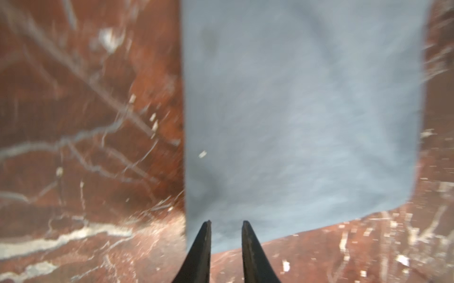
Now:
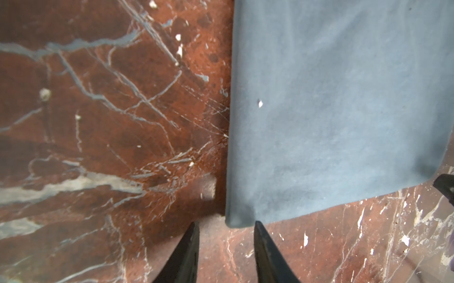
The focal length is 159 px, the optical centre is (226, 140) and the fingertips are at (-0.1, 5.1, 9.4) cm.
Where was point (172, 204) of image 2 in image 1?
[157, 242]
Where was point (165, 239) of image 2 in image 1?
[153, 271]
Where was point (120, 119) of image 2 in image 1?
[112, 182]
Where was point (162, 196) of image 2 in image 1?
[147, 237]
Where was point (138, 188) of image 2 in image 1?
[128, 232]
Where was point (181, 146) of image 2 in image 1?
[161, 196]
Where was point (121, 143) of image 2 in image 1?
[113, 199]
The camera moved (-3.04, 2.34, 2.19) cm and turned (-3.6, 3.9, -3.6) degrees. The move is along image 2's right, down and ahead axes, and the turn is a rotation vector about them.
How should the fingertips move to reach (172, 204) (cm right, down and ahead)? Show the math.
Match in image 1: (157, 242)
Lens distortion: small
Corrected for the turn = (157, 242) rotated by (3.6, -3.9, 3.6) degrees = (141, 227)
Shift in x = 141 - 172 = -31 px
Pixels from centre = 141 - 226 = -85 px
Depth = (focal length × move right - pixels from centre × move ahead) / shift = (159 × (-3.04) - (-85) × 2.19) / (-31) = (-483.36 - (-186.15)) / (-31) = -297.21 / (-31) = 9.6 cm
Right of the camera ≈ -3.2 cm
Down from the camera ≈ 3.6 cm
From the fingertips = (right, down, depth) - fingertips = (-3.2, 3.6, 9.6) - (-0.1, 5.1, 9.4) = (-3.1, -1.5, 0.2) cm
Is that point where the fingertips would close? maybe
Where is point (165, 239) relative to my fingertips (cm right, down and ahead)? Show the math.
Match in image 1: (153, 271)
Lens distortion: small
Corrected for the turn = (153, 271) rotated by (3.6, -3.9, 3.6) degrees = (136, 254)
Shift in x = 136 - 165 = -29 px
Pixels from centre = 136 - 226 = -90 px
Depth = (focal length × move right - pixels from centre × move ahead) / shift = (159 × (-3.04) - (-90) × 2.19) / (-29) = (-483.36 - (-197.1)) / (-29) = -286.26 / (-29) = 9.9 cm
Right of the camera ≈ -3.8 cm
Down from the camera ≈ 5.7 cm
From the fingertips = (right, down, depth) - fingertips = (-3.8, 5.7, 9.9) - (-0.1, 5.1, 9.4) = (-3.7, 0.6, 0.5) cm
Is that point where the fingertips would close? maybe
